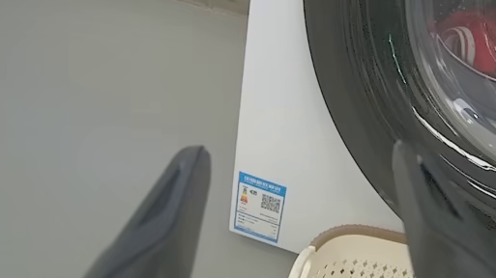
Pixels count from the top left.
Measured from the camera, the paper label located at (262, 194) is twenty-two inches away.
